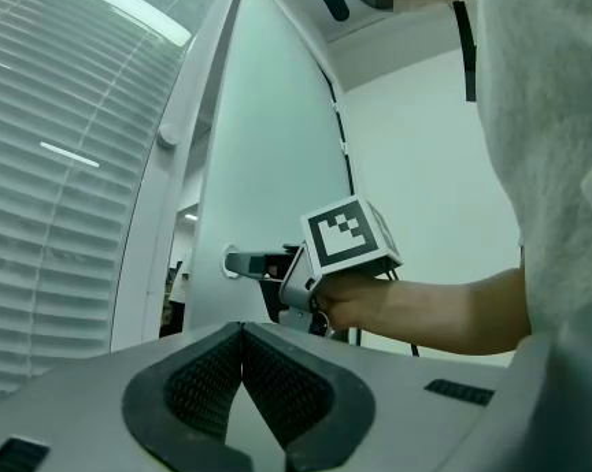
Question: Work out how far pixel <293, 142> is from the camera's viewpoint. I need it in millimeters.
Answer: 580 millimeters

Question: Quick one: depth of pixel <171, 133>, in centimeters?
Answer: 21.7 centimeters

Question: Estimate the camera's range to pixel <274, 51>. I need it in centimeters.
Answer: 59.1 centimeters

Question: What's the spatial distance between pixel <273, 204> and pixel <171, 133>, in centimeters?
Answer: 26.3 centimeters

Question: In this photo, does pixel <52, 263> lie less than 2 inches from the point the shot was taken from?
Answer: no

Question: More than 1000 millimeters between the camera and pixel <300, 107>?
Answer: no

